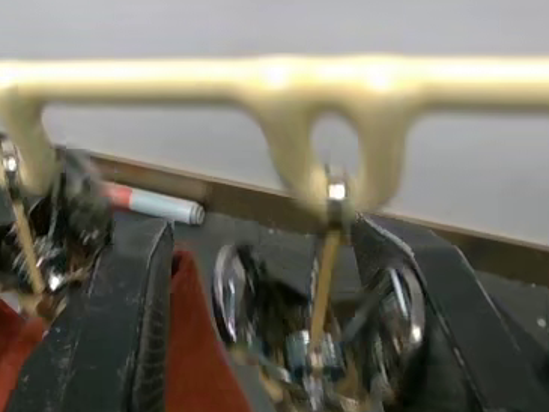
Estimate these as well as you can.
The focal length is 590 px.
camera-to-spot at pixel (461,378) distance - 2.6 inches
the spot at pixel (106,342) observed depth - 2.6 inches
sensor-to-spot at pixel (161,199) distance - 43.3 inches
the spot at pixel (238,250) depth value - 4.5 inches
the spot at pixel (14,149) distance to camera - 3.7 inches
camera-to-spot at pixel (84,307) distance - 2.8 inches
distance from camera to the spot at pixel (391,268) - 3.3 inches
